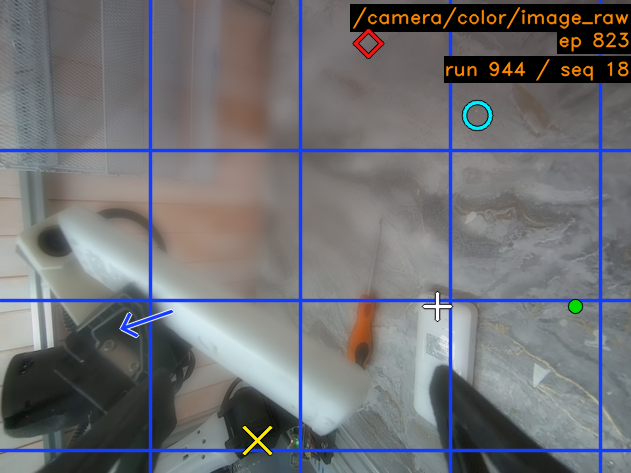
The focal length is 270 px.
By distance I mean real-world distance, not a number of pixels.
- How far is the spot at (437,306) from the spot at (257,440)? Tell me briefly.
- About 13.4 inches, straight-line.
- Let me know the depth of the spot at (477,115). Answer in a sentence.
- I'd estimate 10.1 inches.
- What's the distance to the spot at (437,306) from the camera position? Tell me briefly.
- 10.9 inches or so.
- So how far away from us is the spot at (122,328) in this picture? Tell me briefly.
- Depth: 6.6 inches.
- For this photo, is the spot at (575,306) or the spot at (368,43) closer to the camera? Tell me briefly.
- the spot at (575,306)
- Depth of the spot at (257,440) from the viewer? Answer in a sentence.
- That's 16.1 inches.
